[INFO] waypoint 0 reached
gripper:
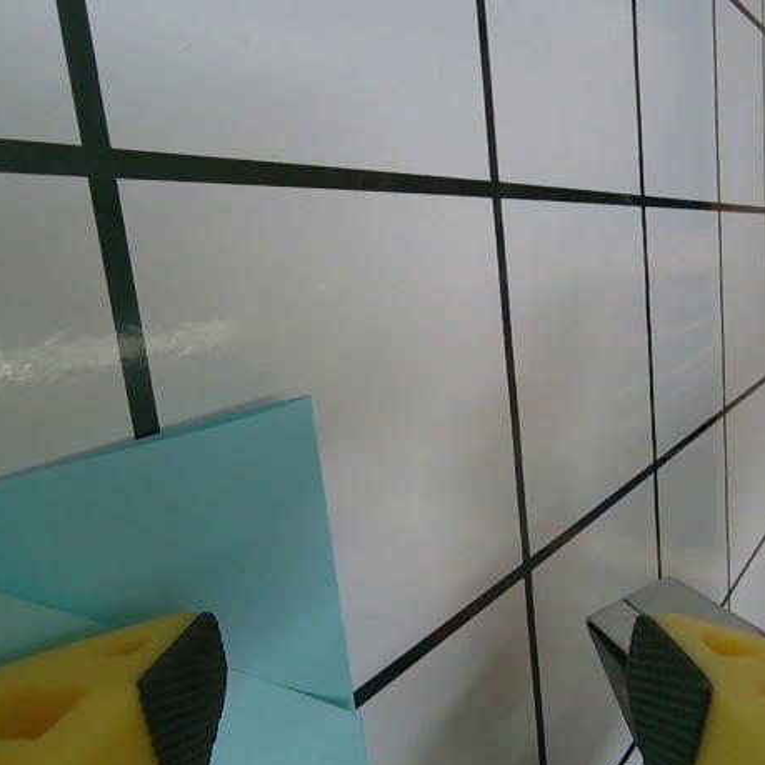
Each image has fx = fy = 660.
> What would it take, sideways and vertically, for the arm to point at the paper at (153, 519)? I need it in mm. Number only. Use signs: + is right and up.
-39, 15
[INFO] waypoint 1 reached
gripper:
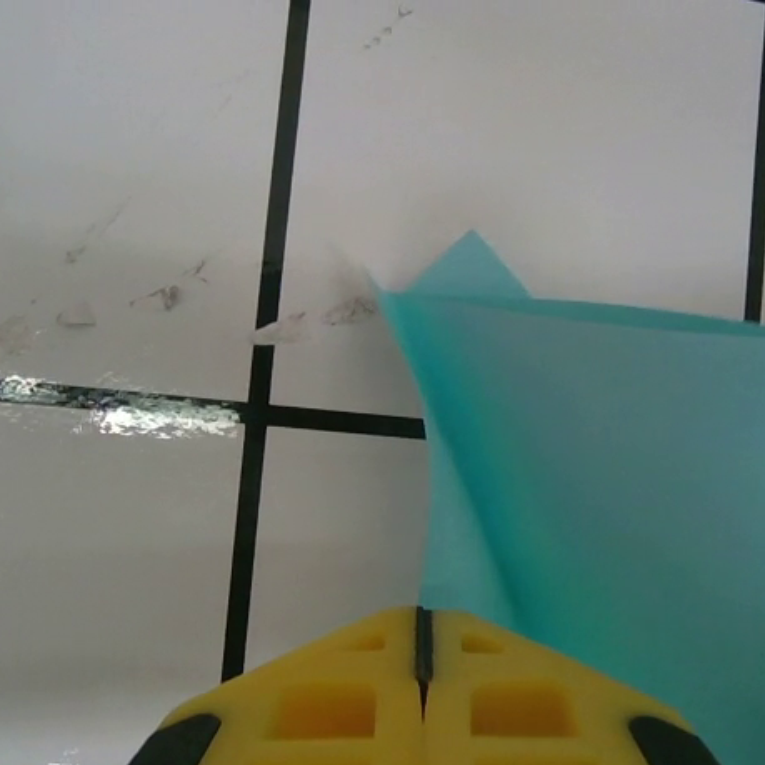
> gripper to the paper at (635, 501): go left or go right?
right
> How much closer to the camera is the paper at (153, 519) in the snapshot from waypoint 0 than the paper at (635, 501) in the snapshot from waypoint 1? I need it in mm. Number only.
34
